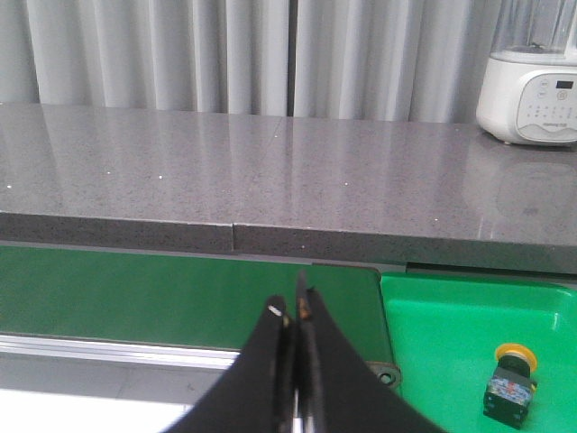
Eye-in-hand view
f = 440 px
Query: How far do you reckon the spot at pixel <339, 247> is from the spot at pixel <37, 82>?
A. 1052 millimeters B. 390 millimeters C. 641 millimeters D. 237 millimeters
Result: A. 1052 millimeters
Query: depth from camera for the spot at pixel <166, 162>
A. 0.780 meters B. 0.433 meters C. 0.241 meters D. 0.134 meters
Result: A. 0.780 meters
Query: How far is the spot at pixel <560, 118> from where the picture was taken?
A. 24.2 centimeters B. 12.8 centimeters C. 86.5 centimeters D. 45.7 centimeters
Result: C. 86.5 centimeters
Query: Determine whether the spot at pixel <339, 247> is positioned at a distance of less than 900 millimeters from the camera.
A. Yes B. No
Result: A. Yes
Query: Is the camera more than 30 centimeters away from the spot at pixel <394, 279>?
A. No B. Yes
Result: B. Yes
